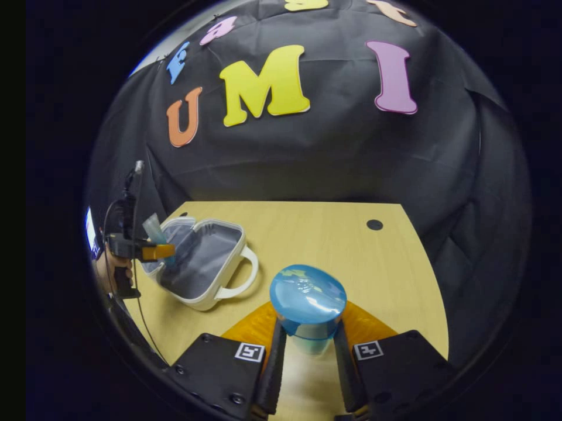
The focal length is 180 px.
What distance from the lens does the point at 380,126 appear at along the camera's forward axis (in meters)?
0.424

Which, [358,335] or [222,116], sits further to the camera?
[222,116]

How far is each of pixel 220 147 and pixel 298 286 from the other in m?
0.704

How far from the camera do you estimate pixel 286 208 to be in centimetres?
64.5

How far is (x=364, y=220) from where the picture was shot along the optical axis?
1.696 feet

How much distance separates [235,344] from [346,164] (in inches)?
23.38

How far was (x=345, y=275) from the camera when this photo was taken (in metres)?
0.356

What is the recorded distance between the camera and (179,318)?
0.294 metres

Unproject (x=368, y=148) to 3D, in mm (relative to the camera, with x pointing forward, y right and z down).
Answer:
(483, 269, -233)

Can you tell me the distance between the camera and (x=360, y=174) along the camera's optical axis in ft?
1.788

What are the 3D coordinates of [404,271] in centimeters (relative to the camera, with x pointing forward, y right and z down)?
(32.2, 29.1, 16.1)

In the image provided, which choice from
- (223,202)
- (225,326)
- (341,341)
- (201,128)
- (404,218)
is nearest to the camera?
(341,341)

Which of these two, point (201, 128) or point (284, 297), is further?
point (201, 128)

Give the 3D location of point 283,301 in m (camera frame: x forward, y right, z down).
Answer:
(0.082, 0.000, 0.054)

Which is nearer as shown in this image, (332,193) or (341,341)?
(341,341)

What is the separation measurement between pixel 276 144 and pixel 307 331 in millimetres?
608

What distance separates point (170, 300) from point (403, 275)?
2.028 ft

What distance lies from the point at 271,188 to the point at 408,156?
527 millimetres

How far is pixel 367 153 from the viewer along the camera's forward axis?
19.41 inches

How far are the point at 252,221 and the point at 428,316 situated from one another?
61.4 cm

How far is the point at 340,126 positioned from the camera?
473 mm

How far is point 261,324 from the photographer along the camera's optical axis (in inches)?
3.58

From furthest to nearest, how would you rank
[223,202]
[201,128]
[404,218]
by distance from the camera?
[223,202] → [201,128] → [404,218]
